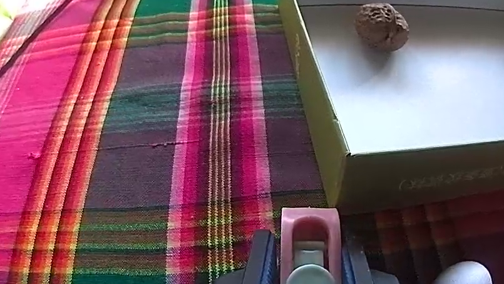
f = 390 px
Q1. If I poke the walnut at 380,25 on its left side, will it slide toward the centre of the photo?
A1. No

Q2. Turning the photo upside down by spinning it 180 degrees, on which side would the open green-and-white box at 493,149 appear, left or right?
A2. Left

